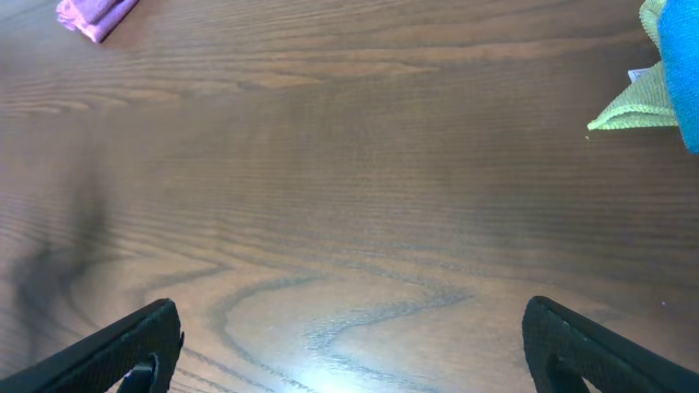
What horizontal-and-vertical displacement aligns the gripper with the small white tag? 19.3cm to the right and 4.8cm up.
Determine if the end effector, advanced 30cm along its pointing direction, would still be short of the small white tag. No.
